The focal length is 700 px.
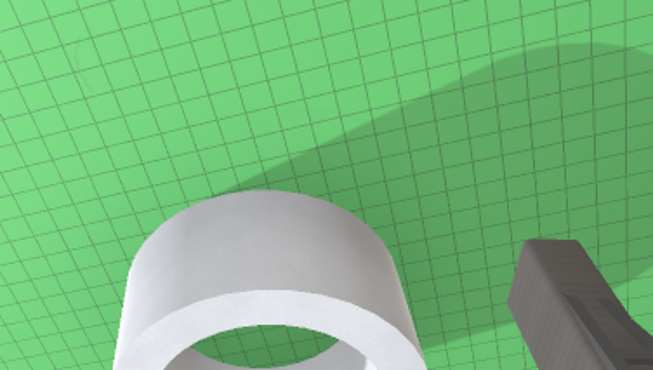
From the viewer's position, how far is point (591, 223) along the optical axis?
27.1 cm

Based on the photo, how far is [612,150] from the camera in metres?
0.254

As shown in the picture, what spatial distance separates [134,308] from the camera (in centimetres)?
22.8

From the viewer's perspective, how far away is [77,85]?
0.213 metres

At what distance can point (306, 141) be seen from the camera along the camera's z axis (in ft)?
0.777

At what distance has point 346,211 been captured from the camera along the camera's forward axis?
255 millimetres

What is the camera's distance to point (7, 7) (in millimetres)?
195

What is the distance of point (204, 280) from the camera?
0.214 meters
